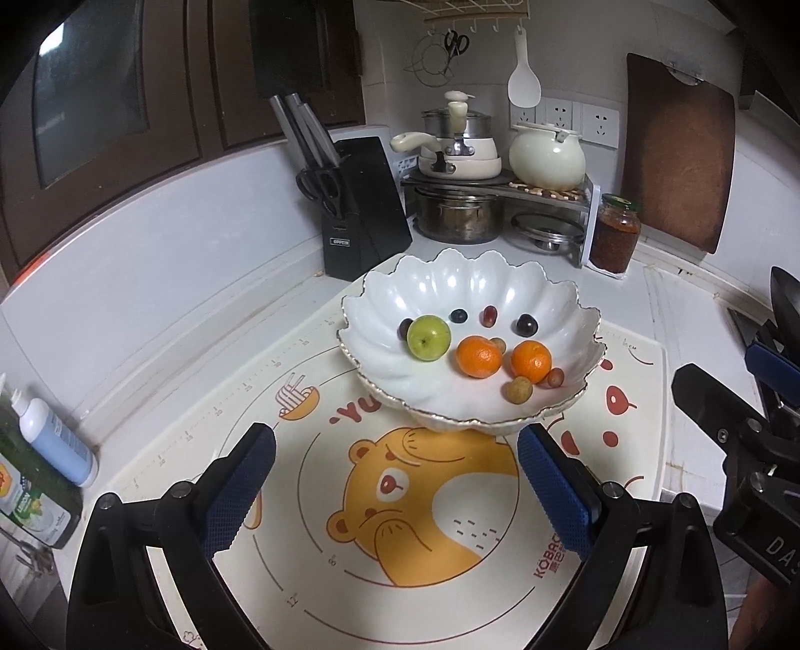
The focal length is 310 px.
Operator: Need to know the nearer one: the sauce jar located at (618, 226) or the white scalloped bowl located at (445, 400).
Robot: the white scalloped bowl
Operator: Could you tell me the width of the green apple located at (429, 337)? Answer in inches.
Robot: 1.9 inches
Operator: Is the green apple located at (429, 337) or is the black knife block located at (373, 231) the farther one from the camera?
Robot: the black knife block
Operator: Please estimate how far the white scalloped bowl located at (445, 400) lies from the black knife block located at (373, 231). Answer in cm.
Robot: 31.3 centimetres
